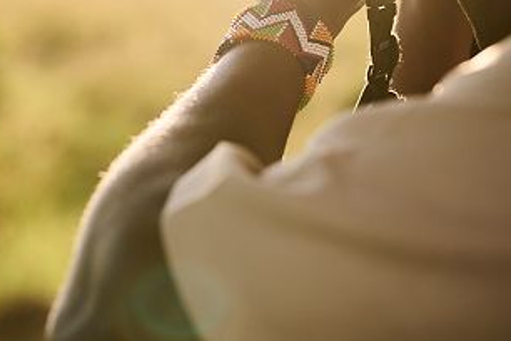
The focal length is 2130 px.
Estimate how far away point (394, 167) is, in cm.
102.4
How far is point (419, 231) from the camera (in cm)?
101.2
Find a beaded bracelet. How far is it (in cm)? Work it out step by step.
Position in the image: (284, 37)
Edge pixels: (237, 15), (331, 62)
Size in pixels = sqrt((331 - 237)**2 + (62 - 15)**2) = 105 px
Real size ~ 6.2 cm
Distance from the camera = focal length * real size / size in pixels = 2130 * 6.2 / 105 = 125.8 cm
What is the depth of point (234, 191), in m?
1.040
